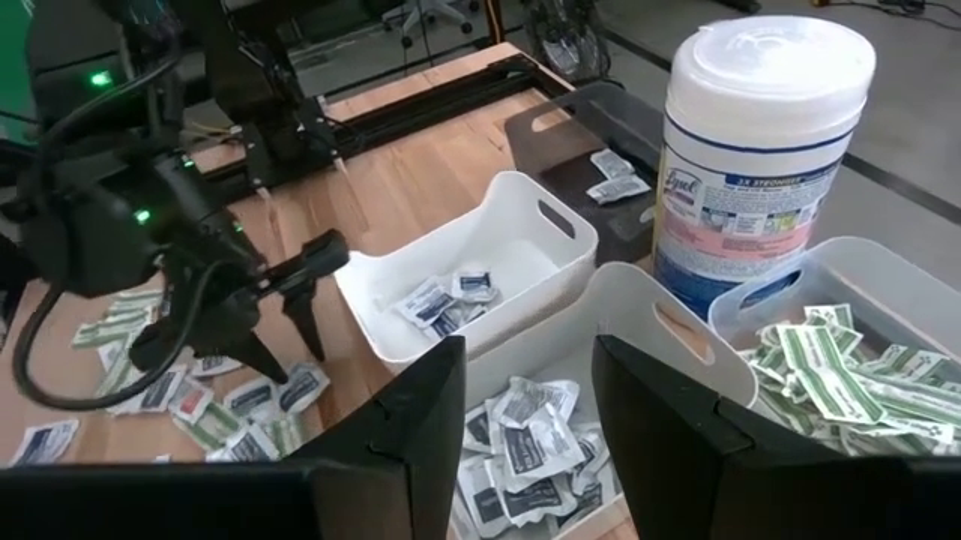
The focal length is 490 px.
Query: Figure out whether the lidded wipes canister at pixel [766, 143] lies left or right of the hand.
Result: Right.
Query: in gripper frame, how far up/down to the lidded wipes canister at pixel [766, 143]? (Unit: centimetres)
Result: Up by 2.8 cm.
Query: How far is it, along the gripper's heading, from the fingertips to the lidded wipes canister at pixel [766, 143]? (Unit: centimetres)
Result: 17.5 cm.
